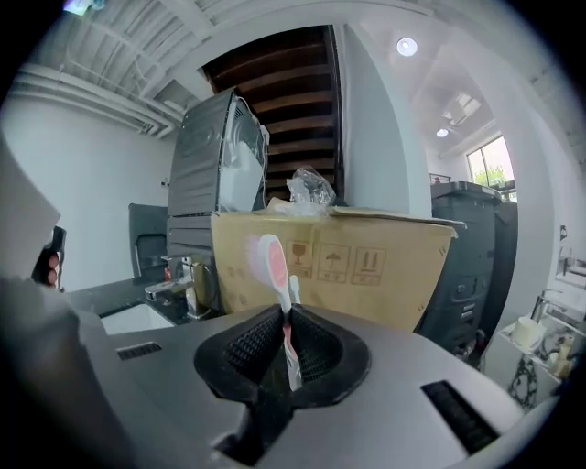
The spot at 216,118 is how far from the camera (inches)? 24.6
Estimate the true distance between the spot at 169,239 and the spot at 370,308. Report lengths in inches. 44.3
I want to know how far the spot at 224,187 is from the camera. Report lengths in inches. 26.3
Of the spot at 217,274 and the spot at 169,239, which one is farther from the camera? spot at 169,239
Is the spot at 370,308 nearer than 5 inches to the camera or not? True or false? false
what is distance of the spot at 285,324 to the camera
Report lengths in inches. 3.8
Camera-to-spot at 341,252 range (inches)? 8.9
